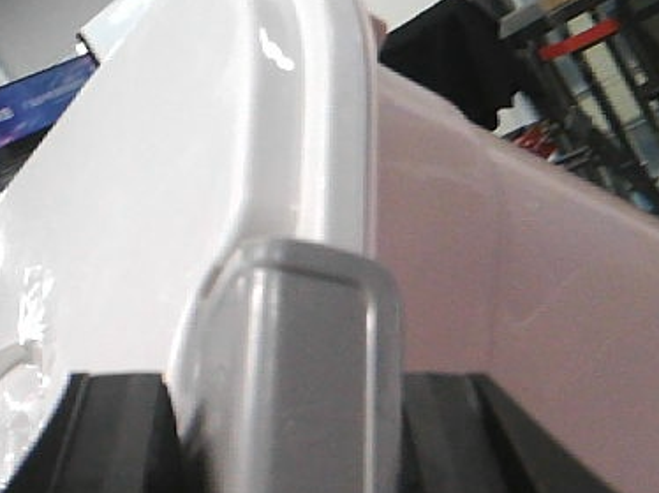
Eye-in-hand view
camera-to-spot at pixel [194, 80] distance - 0.168 metres
the spot at pixel [429, 291] depth value - 0.167 metres
the grey latch handle near [293, 391] range from camera - 0.095 metres
the spot at pixel [592, 360] depth - 0.192 metres
the spot at pixel [355, 2] depth - 0.154 metres
the grey latch handle near [293, 391] → the spot at pixel [355, 2] length - 0.085 metres
more remote of the spot at pixel [254, 20] and the spot at pixel [48, 215] - the spot at pixel [48, 215]
distance camera to the spot at pixel [621, 419] - 0.204 metres
